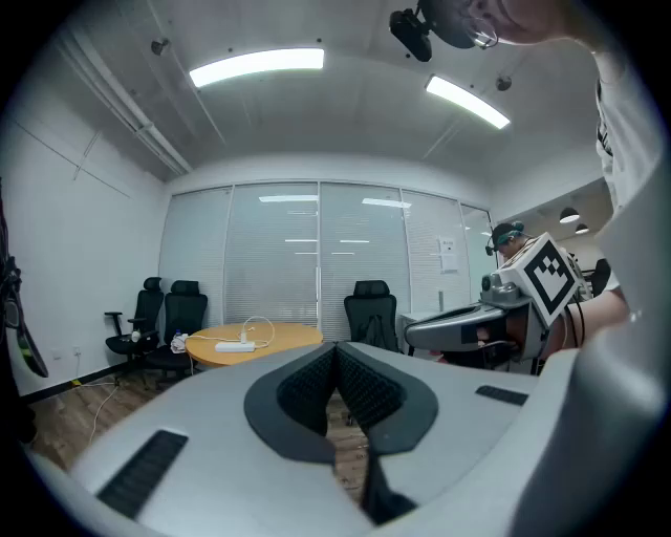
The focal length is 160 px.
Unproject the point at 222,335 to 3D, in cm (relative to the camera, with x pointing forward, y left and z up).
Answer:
(96.4, 82.2, -51.4)

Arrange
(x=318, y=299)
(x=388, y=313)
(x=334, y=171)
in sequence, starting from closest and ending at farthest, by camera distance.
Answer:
(x=388, y=313) < (x=318, y=299) < (x=334, y=171)

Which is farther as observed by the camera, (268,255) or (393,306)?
(268,255)

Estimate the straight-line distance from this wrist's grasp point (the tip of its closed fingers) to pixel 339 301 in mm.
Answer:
1579

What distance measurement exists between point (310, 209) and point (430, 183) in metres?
1.852

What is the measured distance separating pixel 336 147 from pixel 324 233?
130.4cm

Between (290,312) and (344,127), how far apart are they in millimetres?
2675

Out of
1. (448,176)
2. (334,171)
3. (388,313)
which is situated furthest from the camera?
(448,176)

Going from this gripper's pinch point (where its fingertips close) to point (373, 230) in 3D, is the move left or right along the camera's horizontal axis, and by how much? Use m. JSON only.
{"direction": "right", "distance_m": 0.451}

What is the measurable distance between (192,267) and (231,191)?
41.61 inches

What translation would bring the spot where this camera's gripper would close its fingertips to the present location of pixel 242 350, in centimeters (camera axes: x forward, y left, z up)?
(62.3, 51.2, -41.6)

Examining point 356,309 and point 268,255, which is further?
point 268,255

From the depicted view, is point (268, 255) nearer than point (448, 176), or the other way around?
point (268, 255)

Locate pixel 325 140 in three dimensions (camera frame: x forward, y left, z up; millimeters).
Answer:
(1892, 131, 1779)

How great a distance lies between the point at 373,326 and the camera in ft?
4.249

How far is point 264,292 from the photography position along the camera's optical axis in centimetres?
158.7

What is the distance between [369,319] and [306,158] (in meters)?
2.061

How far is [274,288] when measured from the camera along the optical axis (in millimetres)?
1603

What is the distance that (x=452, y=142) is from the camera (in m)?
2.156

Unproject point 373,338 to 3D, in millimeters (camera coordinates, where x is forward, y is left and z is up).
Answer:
(1250, -331, -620)

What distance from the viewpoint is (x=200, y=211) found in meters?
1.602

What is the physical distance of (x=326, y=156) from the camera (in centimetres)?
186.7

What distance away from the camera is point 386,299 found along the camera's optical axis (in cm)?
148.4

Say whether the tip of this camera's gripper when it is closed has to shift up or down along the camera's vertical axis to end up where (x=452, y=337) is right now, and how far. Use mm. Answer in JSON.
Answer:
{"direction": "down", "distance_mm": 21}

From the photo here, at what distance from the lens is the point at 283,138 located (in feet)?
6.007

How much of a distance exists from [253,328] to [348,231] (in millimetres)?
1376

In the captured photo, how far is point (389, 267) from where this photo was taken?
1.766m
